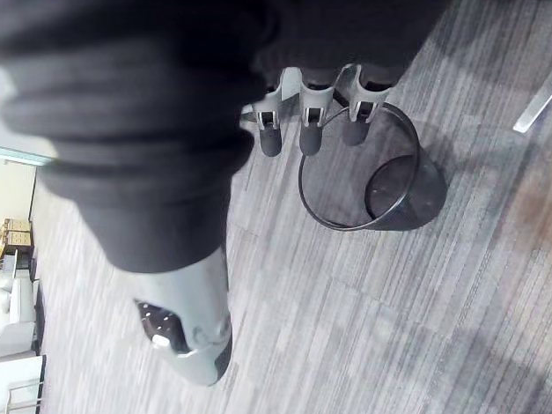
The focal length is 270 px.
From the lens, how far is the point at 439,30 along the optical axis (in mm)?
635

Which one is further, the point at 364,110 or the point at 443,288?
the point at 443,288

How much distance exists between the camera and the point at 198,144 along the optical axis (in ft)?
0.17

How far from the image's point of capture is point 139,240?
5.9 centimetres

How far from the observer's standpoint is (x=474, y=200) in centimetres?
52.7

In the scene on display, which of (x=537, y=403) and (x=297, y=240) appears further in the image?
(x=297, y=240)

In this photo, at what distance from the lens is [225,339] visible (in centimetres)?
8.7

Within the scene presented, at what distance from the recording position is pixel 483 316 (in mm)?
481

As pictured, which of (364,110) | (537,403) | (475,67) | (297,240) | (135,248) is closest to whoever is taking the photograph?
(135,248)

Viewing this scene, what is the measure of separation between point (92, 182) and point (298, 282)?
0.77 meters

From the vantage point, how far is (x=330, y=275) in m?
0.71

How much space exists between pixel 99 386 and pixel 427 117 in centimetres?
236.0

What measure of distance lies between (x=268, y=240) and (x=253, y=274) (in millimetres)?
133

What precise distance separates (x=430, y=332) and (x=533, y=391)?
0.541 ft

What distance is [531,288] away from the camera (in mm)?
447

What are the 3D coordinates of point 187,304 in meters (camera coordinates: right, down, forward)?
(-0.024, 0.026, 0.070)

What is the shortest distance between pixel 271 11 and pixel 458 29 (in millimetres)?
764

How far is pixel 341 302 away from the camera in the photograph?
2.209ft

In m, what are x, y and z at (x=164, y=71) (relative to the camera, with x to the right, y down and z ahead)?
(-0.018, -0.022, 0.043)

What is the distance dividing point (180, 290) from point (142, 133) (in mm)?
40

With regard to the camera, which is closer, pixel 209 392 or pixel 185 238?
pixel 185 238

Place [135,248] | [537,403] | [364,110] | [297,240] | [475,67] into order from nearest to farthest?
[135,248], [364,110], [537,403], [475,67], [297,240]

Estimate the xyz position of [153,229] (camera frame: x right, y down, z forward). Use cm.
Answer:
(-2.7, 0.5, 5.8)
